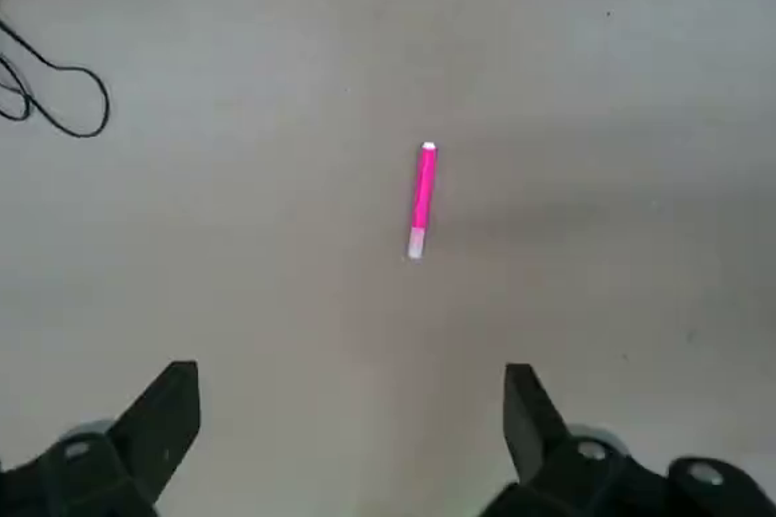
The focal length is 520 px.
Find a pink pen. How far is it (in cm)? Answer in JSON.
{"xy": [420, 200], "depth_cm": 58.3}
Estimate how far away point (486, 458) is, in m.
0.658
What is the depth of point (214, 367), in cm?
63.1
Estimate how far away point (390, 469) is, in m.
0.660
